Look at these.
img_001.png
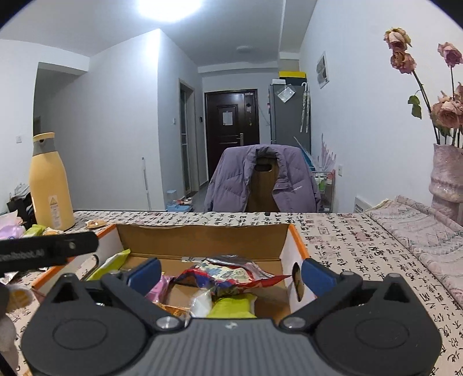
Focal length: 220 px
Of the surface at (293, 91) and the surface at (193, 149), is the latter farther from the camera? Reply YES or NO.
YES
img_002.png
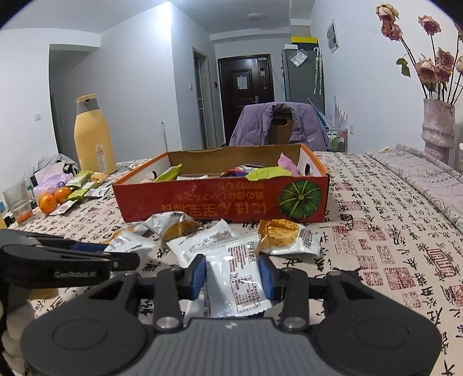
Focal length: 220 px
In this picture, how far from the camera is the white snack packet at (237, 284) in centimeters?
12 cm
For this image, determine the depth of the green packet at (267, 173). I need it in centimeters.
27 cm
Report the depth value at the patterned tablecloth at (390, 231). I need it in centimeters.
24 cm
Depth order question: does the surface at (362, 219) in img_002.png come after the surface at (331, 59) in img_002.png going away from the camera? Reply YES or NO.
NO
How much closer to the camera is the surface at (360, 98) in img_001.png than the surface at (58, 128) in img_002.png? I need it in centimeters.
187 cm
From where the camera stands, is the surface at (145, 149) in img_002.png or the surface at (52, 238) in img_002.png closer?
The surface at (52, 238) in img_002.png
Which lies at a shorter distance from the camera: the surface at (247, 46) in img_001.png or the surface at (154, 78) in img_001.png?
The surface at (154, 78) in img_001.png
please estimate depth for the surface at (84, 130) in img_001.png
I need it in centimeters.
259 cm
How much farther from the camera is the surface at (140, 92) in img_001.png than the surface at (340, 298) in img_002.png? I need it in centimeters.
230 cm
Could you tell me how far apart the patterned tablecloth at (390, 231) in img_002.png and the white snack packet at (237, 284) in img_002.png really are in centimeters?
25 cm
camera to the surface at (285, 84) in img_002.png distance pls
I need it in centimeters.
264 cm
